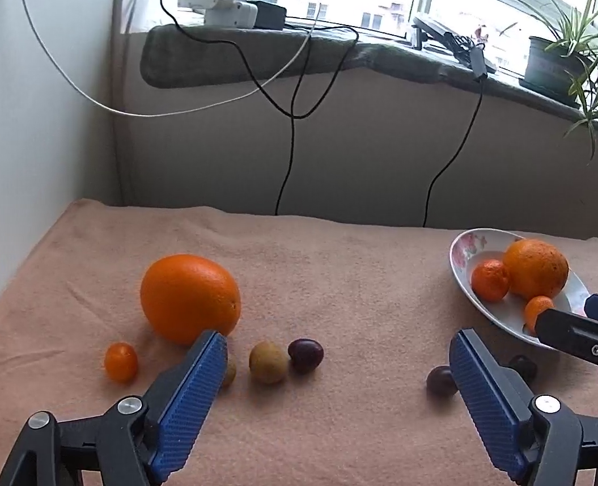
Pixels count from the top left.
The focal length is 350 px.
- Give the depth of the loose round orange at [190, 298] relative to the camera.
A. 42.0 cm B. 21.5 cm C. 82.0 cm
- B. 21.5 cm
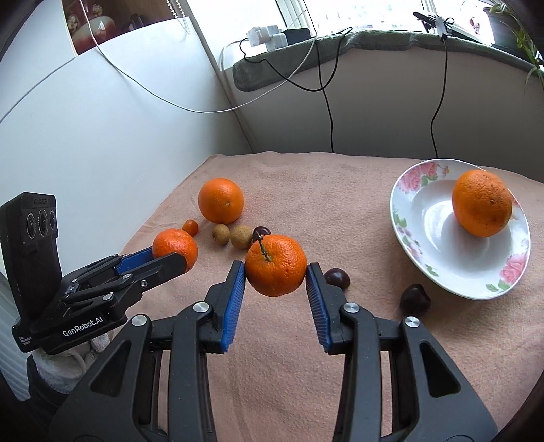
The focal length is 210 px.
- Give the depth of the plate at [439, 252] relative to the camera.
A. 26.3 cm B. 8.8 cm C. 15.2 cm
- C. 15.2 cm
